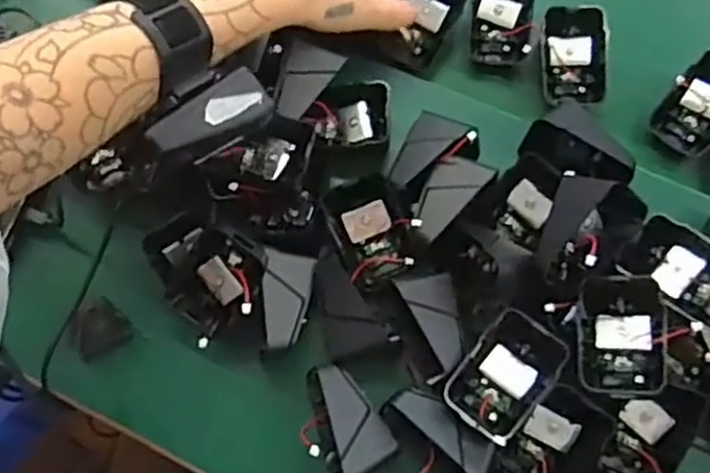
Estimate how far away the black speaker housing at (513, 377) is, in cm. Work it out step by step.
Edge pixels: (544, 327), (468, 425)
True size ≈ 7.2 cm
Size in the image = √((544 - 468)² + (425 - 327)²) = 124 px
Focal length ≈ 720 px
Depth = focal length · true size / size in the image = 720 · 7.2 / 124 = 41.8 cm
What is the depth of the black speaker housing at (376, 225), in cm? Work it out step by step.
Edge pixels: (344, 183), (393, 277)
True size ≈ 6.8 cm
Size in the image = √((393 - 344)² + (277 - 183)²) = 106 px
Depth = focal length · true size / size in the image = 720 · 6.8 / 106 = 46.2 cm
